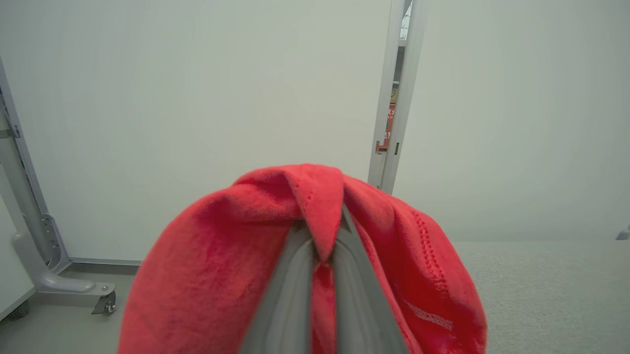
The depth of pixel (469, 113) is 0.647 m.
In the real scene, pixel (102, 278) and pixel (505, 257) are separated by 1.109 m, point to point.
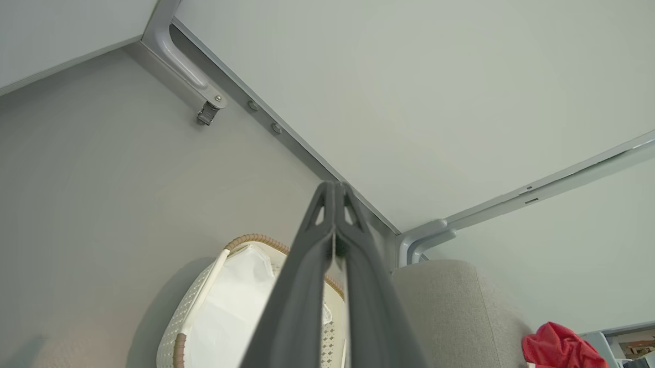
The depth of pixel (232, 4) is 0.571 m.
In the real scene, pixel (63, 158) and pixel (601, 52) are separated by 1.007 m, point to point.
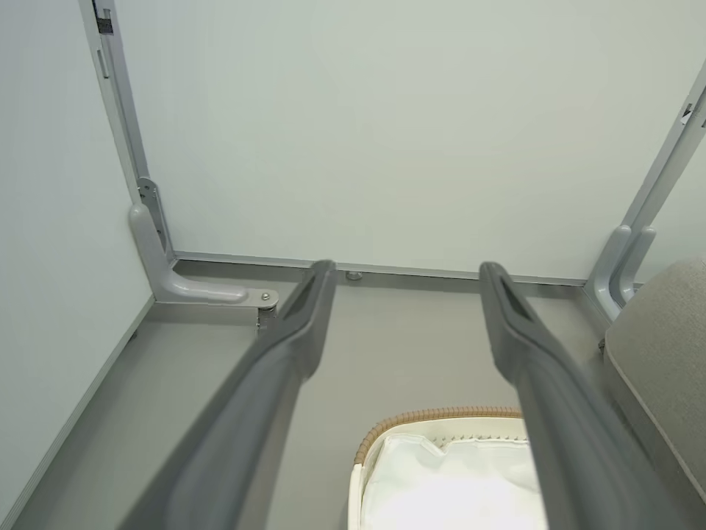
The depth of pixel (120, 422) is 0.569 m.
In the real scene, pixel (607, 112) and pixel (559, 441) are separated by 0.733 m, point to point.
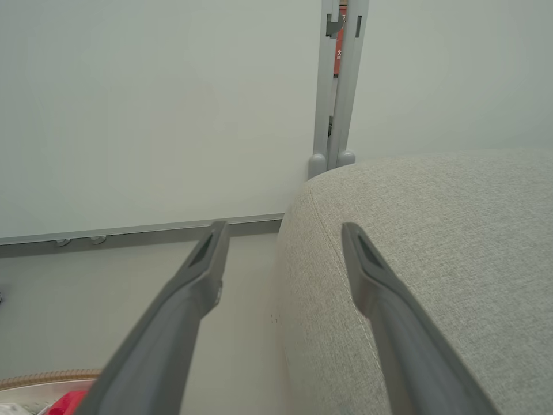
The depth of pixel (526, 56) is 0.572 m.
In the real scene, pixel (99, 291) and pixel (526, 56) are separated by 1.044 m, point to point.
